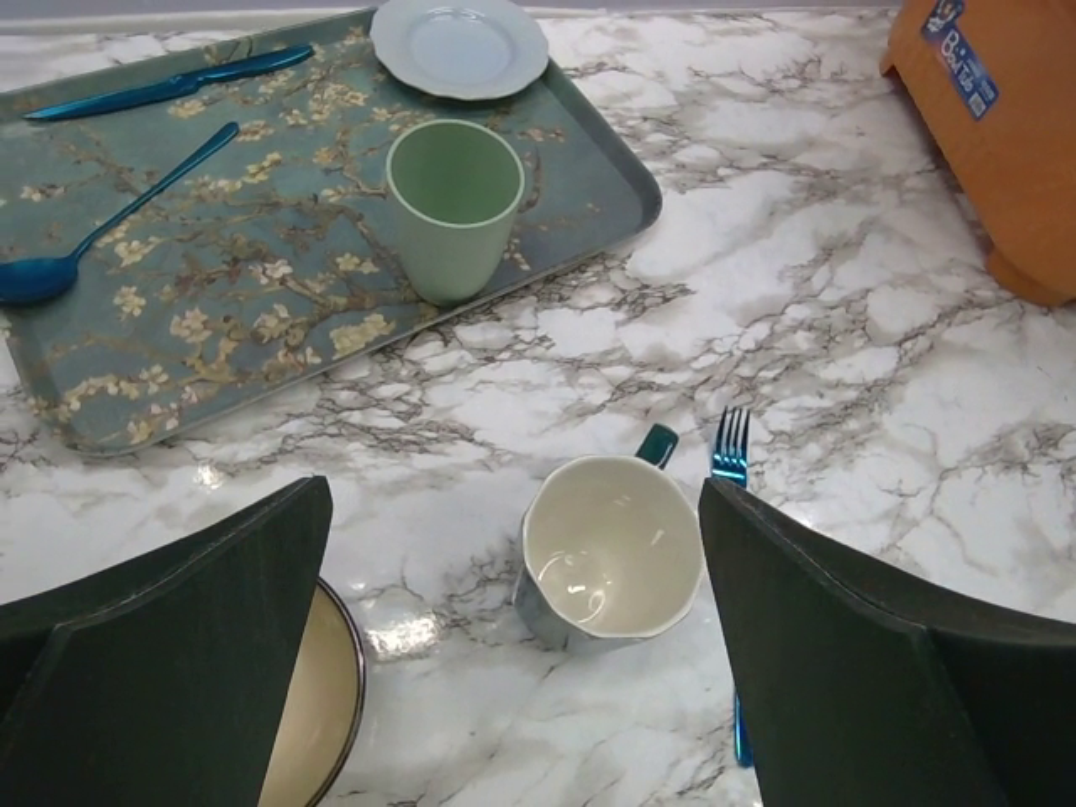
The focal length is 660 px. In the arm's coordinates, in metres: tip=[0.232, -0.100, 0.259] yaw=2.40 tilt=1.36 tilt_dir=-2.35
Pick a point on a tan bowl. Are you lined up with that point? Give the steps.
Tan bowl: at (323, 706)
Spot straight below the gripper: (470, 650)
Error right in the image ≈ -0.071 m
Error up in the image ≈ -0.032 m
Image right, in the arm's axes = (cos(yaw), sin(yaw)) = (cos(2.40), sin(2.40)) = (-0.737, 0.675)
Image up, in the arm's axes = (-sin(yaw), cos(yaw)) = (-0.675, -0.737)
Move = error right * image right + error up * image up = -0.071 * (-0.737, 0.675) + (-0.032) * (-0.675, -0.737) = (0.074, -0.024) m
New position = tip + move = (0.232, -0.100) + (0.074, -0.024) = (0.306, -0.124) m
Distance to move = sqrt(0.074^2 + (-0.024)^2) = 0.078 m
Lined up (within 0.02 m)? 0.078 >= 0.02, so no
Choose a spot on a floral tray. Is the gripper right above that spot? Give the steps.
Floral tray: at (256, 276)
Spot straight below the gripper: (470, 650)
Error right in the image ≈ -0.156 m
Error up in the image ≈ 0.237 m
Image right, in the arm's axes = (cos(yaw), sin(yaw)) = (cos(2.40), sin(2.40)) = (-0.737, 0.675)
Image up, in the arm's axes = (-sin(yaw), cos(yaw)) = (-0.675, -0.737)
Move = error right * image right + error up * image up = -0.156 * (-0.737, 0.675) + 0.237 * (-0.675, -0.737) = (-0.045, -0.280) m
New position = tip + move = (0.232, -0.100) + (-0.045, -0.280) = (0.187, -0.380) m
Distance to move = sqrt((-0.045)^2 + (-0.280)^2) = 0.284 m
Lined up (within 0.02 m)? 0.284 >= 0.02, so no
